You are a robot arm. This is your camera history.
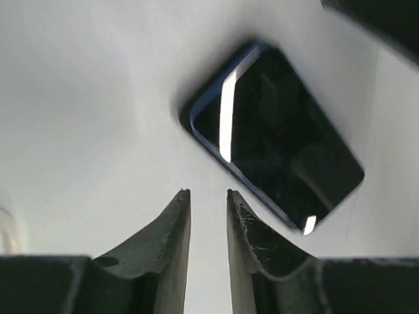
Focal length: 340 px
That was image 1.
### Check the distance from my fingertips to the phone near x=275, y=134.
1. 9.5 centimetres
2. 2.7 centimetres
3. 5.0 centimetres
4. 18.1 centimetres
1

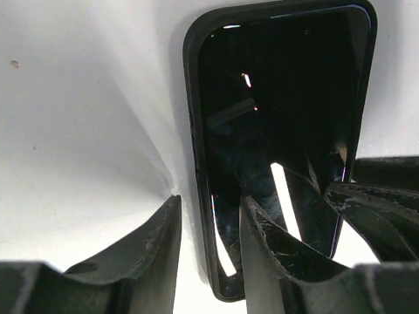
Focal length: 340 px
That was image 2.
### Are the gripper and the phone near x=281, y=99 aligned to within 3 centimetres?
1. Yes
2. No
2

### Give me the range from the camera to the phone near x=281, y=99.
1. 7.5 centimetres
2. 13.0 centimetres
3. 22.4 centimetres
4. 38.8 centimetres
2

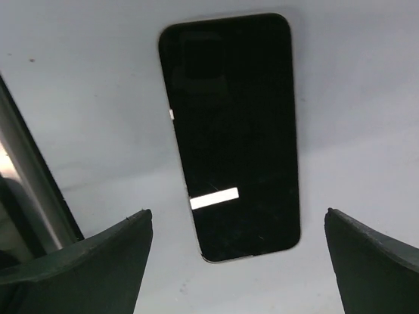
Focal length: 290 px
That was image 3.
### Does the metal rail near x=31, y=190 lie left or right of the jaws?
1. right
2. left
2

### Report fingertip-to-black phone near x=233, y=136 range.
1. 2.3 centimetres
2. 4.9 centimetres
2

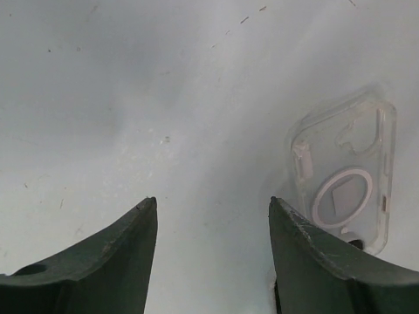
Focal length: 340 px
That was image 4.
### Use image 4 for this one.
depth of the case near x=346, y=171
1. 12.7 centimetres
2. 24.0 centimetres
2

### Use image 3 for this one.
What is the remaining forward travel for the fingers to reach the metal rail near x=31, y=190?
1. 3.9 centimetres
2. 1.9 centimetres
2

